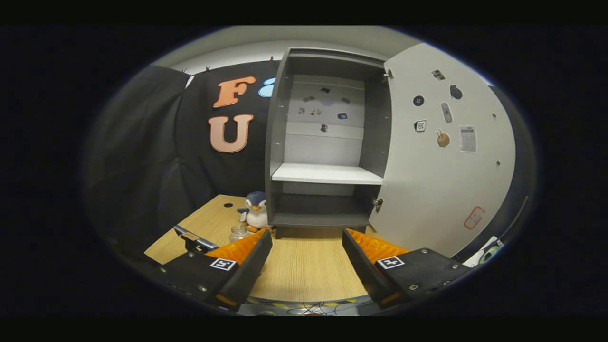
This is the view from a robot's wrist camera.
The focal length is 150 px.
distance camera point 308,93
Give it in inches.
23.1in.
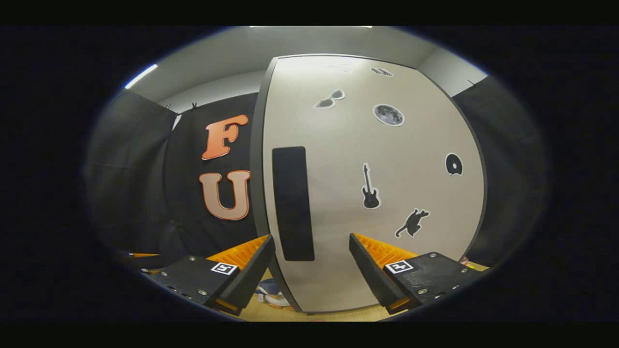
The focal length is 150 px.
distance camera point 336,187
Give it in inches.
6.5in.
